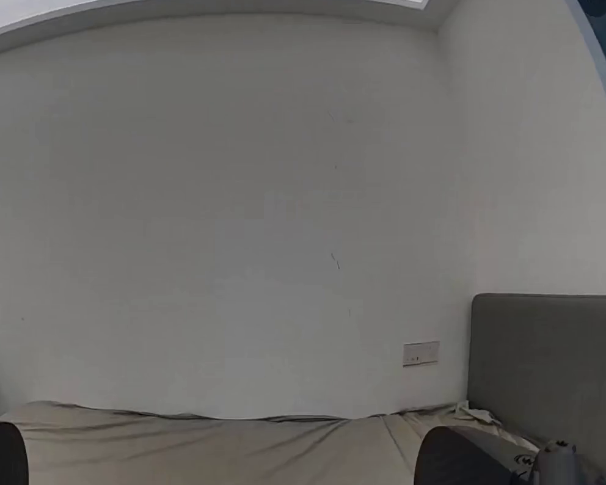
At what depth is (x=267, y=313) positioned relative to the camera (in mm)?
1335

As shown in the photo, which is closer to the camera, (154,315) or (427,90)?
(154,315)

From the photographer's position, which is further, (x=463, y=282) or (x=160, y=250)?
(x=463, y=282)

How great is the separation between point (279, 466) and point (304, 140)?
4.034 feet

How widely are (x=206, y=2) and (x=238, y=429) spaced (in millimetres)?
1870

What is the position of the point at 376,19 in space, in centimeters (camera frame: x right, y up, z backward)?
(43.5, 115.1, -157.6)

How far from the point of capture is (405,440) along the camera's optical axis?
1.098m

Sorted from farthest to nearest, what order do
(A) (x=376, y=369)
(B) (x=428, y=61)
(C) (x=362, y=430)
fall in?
(B) (x=428, y=61)
(A) (x=376, y=369)
(C) (x=362, y=430)

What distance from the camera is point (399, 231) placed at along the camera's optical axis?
4.813 feet

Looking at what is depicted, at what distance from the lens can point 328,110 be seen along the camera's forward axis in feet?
4.841

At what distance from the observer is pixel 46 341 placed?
45.49 inches

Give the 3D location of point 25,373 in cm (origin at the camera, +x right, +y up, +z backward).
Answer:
(-120.1, -58.9, -111.7)

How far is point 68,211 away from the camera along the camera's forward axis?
4.047 ft

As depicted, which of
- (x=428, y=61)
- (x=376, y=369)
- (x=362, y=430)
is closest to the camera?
(x=362, y=430)

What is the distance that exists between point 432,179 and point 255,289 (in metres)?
0.932

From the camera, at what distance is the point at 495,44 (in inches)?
48.32

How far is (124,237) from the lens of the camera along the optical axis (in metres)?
1.268

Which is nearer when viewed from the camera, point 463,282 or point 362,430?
point 362,430

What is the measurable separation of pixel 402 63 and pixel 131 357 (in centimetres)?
185.3

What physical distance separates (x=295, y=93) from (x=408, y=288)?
3.175 feet

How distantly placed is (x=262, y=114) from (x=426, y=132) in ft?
2.512

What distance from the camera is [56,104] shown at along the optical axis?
1.265 metres

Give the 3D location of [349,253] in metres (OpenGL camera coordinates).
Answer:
(0.189, -0.042, -1.418)
